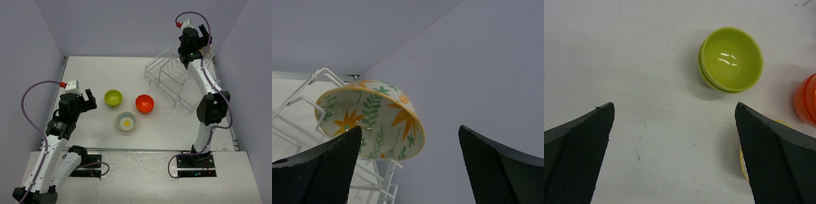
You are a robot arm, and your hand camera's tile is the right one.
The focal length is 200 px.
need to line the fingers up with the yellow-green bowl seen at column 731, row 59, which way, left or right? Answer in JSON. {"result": "right"}
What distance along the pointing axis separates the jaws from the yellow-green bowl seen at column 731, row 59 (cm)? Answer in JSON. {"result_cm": 20.5}
